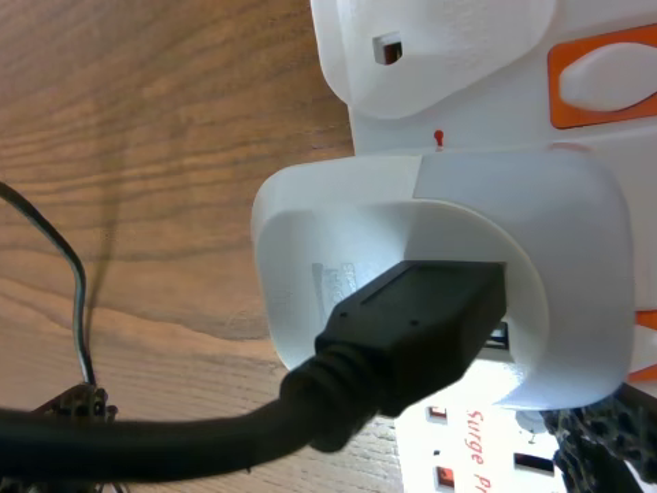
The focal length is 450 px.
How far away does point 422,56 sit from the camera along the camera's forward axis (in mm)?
91

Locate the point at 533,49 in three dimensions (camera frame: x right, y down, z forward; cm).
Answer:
(3.8, -3.6, 8.3)

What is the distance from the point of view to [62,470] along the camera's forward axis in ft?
0.10

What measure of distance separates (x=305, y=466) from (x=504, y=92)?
165 mm

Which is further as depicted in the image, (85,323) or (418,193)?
(85,323)

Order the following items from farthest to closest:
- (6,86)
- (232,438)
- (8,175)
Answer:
(8,175) > (6,86) > (232,438)

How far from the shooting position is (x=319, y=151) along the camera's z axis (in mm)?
142

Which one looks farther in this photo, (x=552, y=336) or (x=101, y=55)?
(x=101, y=55)

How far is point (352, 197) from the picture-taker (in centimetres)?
7.5

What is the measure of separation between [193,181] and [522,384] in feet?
0.46

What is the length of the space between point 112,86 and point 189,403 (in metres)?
0.15

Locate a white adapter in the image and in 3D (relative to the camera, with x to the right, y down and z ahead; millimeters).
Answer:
[456,230], at (19, -2, 67)

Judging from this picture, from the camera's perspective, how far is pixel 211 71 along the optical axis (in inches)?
6.02

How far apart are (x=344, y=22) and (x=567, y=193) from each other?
0.196ft

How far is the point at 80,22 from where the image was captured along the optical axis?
6.94 inches

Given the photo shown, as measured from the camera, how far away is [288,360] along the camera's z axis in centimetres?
9.5

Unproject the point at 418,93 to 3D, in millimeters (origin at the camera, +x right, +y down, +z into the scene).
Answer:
(19, -32, 94)

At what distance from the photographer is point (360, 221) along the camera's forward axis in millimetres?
74
